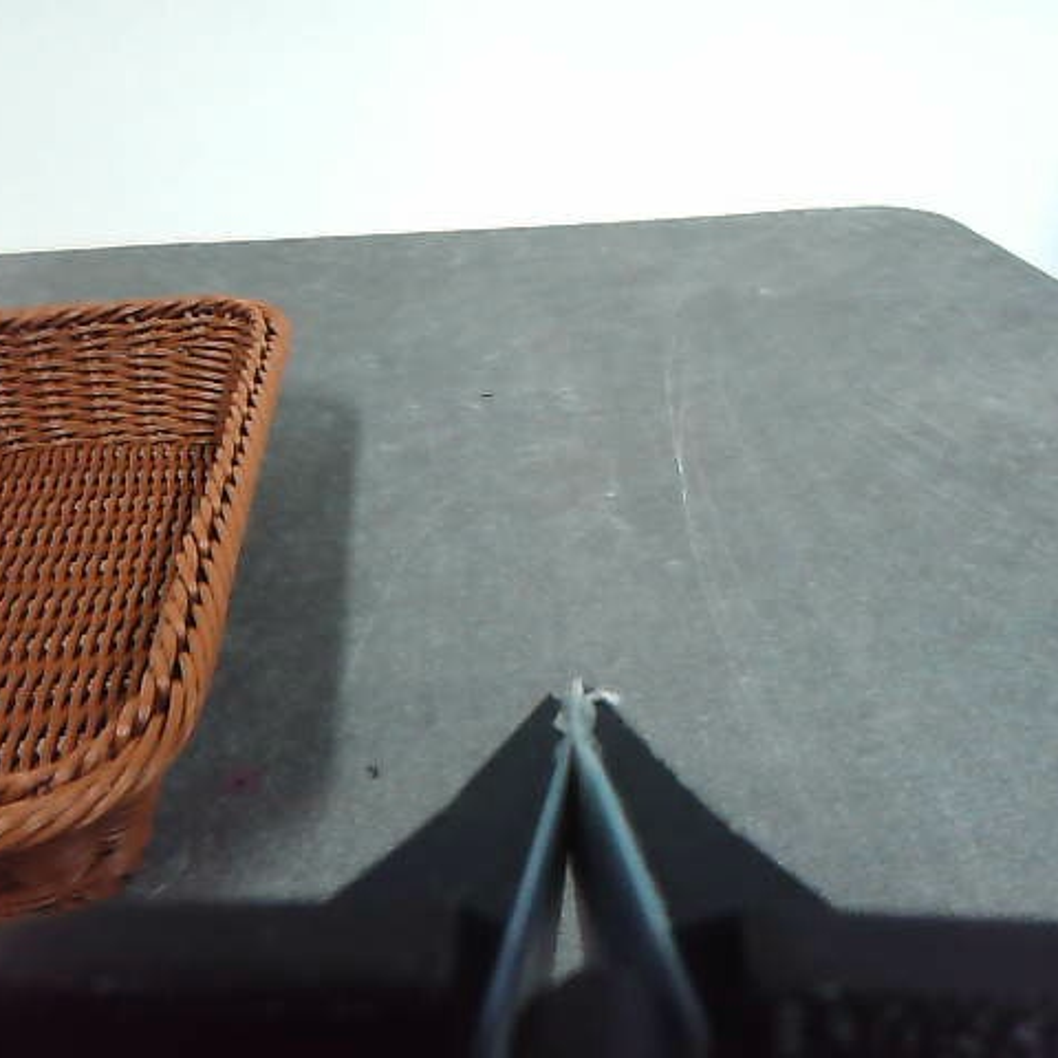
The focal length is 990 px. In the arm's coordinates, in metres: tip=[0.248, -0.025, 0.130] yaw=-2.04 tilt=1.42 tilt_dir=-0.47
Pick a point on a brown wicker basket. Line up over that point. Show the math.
Brown wicker basket: pixel (60, 452)
Spot straight below the gripper: below the image
Offset right in the image: about -0.216 m
Offset up in the image: about 0.274 m
Image right, in the arm's axes = (cos(yaw), sin(yaw)) = (cos(-2.04), sin(-2.04)) = (-0.452, -0.892)
Image up, in the arm's axes = (-sin(yaw), cos(yaw)) = (0.892, -0.452)
Move = offset right * image right + offset up * image up = -0.216 * (-0.452, -0.892) + 0.274 * (0.892, -0.452) = (0.342, 0.069) m
Goal = tip + move = (0.248, -0.025) + (0.342, 0.069) = (0.590, 0.044) m
Length of the move = sqrt(0.342^2 + 0.069^2) = 0.349 m
Lined up before the move (within 0.02 m)? 0.349 >= 0.02, so no
